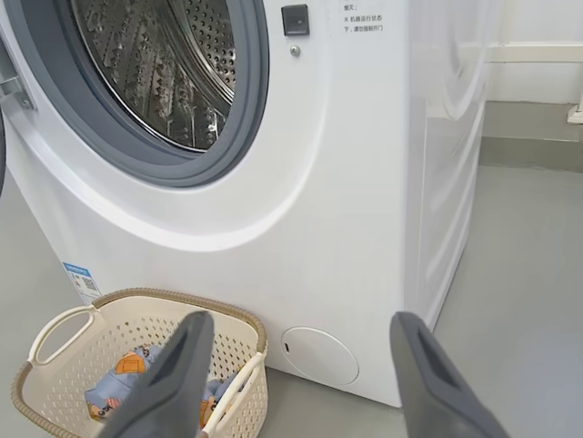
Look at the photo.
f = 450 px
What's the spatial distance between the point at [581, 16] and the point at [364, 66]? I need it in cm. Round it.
91cm
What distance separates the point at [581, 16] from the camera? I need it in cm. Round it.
97cm
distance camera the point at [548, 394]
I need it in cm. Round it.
53cm
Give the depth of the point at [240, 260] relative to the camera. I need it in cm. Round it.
51cm
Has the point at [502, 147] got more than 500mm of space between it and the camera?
yes
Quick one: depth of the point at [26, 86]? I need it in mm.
536mm
